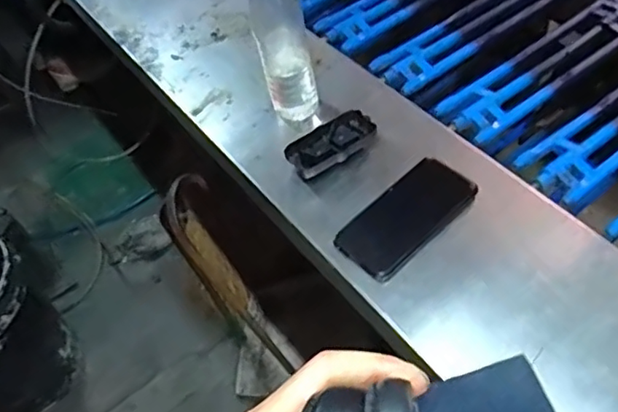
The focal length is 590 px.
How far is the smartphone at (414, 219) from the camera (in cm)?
64.4
